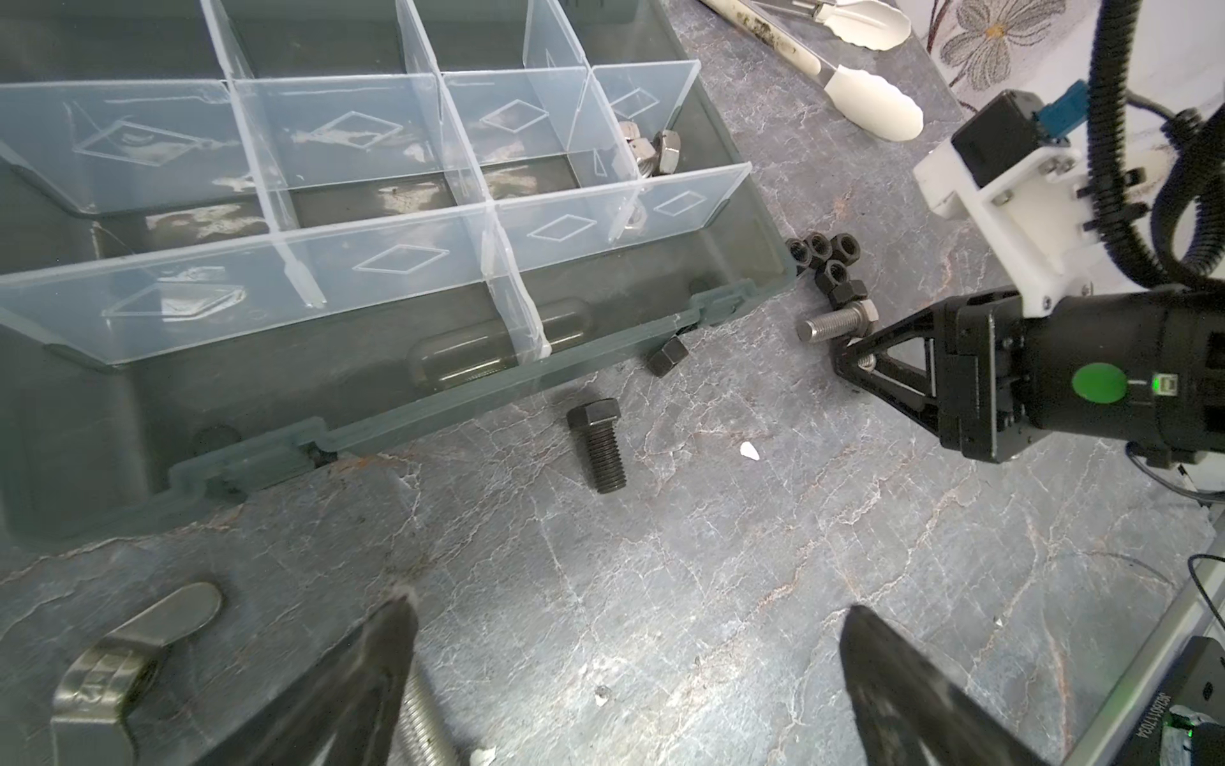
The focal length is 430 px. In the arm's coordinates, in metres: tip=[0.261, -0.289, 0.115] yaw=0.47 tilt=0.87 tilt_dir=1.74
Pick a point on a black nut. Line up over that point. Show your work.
Black nut: pixel (666, 355)
Spot straight below the gripper: (541, 586)
Offset right in the image ≈ 0.055 m
Offset up in the image ≈ 0.102 m
Image right, in the arm's axes = (cos(yaw), sin(yaw)) = (cos(0.47), sin(0.47)) = (0.892, 0.453)
Image up, in the arm's axes = (-sin(yaw), cos(yaw)) = (-0.453, 0.892)
Move = offset right × image right + offset up × image up = 0.055 × (0.892, 0.453) + 0.102 × (-0.453, 0.892) = (0.003, 0.116) m
Target = tip + move = (0.261, -0.289) + (0.003, 0.116) = (0.264, -0.173) m
Distance to move = √(0.003² + 0.116²) = 0.116 m
Lined up before moving (within 0.02 m)? 0.116 ≥ 0.02, so no
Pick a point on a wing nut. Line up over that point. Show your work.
Wing nut: pixel (132, 662)
Spot straight below the gripper: (541, 586)
Offset right in the image ≈ -0.129 m
Offset up in the image ≈ -0.015 m
Image right, in the arm's axes = (cos(yaw), sin(yaw)) = (cos(0.47), sin(0.47)) = (0.892, 0.453)
Image up, in the arm's axes = (-sin(yaw), cos(yaw)) = (-0.453, 0.892)
Move = offset right × image right + offset up × image up = -0.129 × (0.892, 0.453) + (-0.015) × (-0.453, 0.892) = (-0.108, -0.072) m
Target = tip + move = (0.261, -0.289) + (-0.108, -0.072) = (0.153, -0.361) m
Distance to move = √((-0.108)² + (-0.072)²) = 0.130 m
Lined up before moving (within 0.02 m)? 0.130 ≥ 0.02, so no
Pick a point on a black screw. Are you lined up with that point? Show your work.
Black screw: pixel (596, 444)
Spot straight below the gripper: (541, 586)
Offset right in the image ≈ 0.020 m
Offset up in the image ≈ 0.057 m
Image right, in the arm's axes = (cos(yaw), sin(yaw)) = (cos(0.47), sin(0.47)) = (0.892, 0.453)
Image up, in the arm's axes = (-sin(yaw), cos(yaw)) = (-0.453, 0.892)
Move = offset right × image right + offset up × image up = 0.020 × (0.892, 0.453) + 0.057 × (-0.453, 0.892) = (-0.008, 0.060) m
Target = tip + move = (0.261, -0.289) + (-0.008, 0.060) = (0.253, -0.229) m
Distance to move = √((-0.008)² + 0.060²) = 0.061 m
Lined up (within 0.02 m)? 0.061 ≥ 0.02, so no
